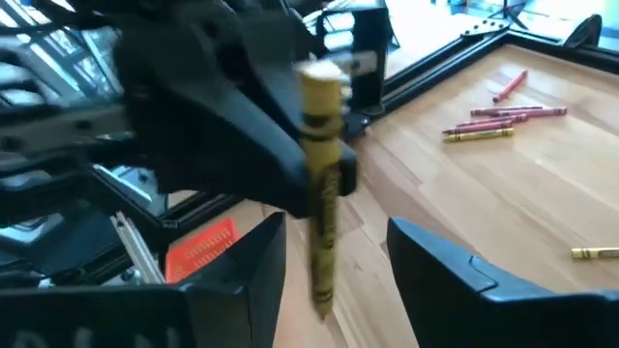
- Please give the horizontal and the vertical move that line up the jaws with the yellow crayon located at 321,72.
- 0.9 cm to the left / 5.3 cm up
